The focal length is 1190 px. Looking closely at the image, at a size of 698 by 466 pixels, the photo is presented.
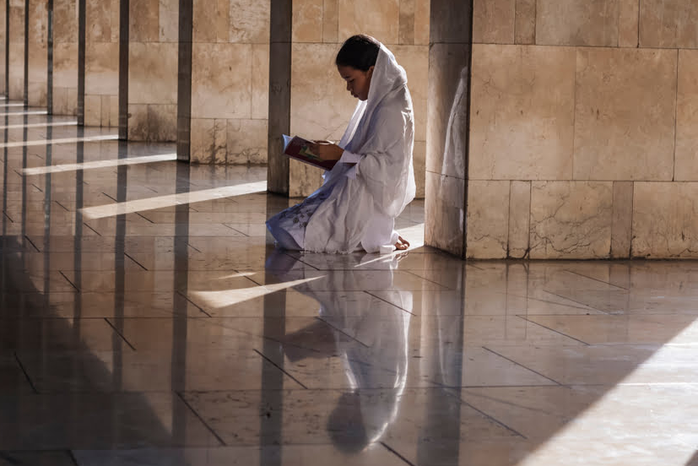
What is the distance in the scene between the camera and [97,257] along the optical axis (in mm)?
8524

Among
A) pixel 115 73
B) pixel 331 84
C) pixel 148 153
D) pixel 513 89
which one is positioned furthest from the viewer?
pixel 115 73

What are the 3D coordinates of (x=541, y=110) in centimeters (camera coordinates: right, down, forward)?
(149, -95, 919)

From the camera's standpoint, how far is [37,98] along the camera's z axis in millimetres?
35681

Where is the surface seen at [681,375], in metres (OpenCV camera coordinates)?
(1.55, 0.66, 5.57)

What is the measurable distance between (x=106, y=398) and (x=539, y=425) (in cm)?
174

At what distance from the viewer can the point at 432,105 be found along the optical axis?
973 centimetres

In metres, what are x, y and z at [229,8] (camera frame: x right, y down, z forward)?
(-1.75, -3.27, 17.36)

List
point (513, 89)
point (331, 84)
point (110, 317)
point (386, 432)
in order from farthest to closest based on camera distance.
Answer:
point (331, 84), point (513, 89), point (110, 317), point (386, 432)

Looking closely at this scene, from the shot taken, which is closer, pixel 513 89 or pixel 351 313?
pixel 351 313

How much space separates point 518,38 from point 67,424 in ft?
18.5

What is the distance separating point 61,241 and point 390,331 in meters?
3.79

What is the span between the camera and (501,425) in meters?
4.65

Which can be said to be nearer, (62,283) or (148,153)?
(62,283)

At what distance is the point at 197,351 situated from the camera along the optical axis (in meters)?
5.72

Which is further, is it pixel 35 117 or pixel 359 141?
pixel 35 117

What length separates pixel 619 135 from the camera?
935cm

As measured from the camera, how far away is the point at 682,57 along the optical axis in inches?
369

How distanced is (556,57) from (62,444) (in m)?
5.99

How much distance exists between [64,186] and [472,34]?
620cm

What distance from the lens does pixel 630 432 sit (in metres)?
4.60

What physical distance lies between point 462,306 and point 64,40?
25.0 metres

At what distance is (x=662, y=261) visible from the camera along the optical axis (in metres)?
9.41
